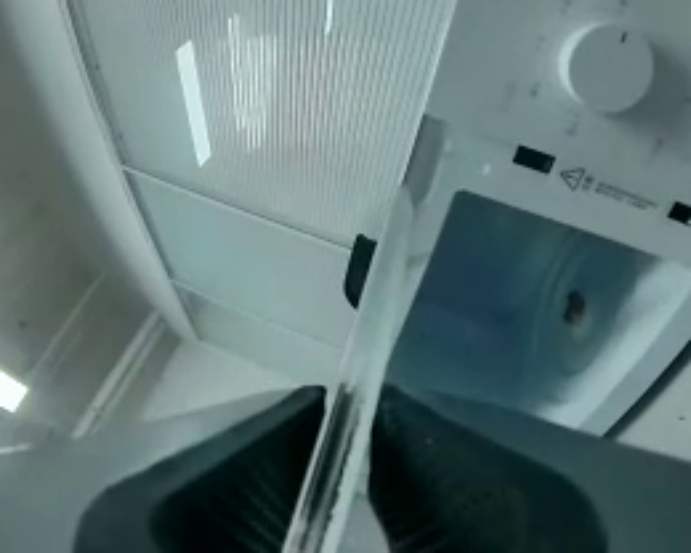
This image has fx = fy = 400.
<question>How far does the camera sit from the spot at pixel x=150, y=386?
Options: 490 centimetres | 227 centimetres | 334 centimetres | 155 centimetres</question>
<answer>334 centimetres</answer>
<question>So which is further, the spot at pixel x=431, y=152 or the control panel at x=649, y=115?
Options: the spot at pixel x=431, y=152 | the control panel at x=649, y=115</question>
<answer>the spot at pixel x=431, y=152</answer>
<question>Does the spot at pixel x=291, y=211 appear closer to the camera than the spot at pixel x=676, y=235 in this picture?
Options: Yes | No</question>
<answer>No</answer>
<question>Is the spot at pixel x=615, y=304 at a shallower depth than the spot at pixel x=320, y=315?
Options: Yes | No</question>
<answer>Yes</answer>
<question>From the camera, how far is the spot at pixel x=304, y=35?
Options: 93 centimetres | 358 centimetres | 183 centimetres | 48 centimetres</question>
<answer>93 centimetres</answer>
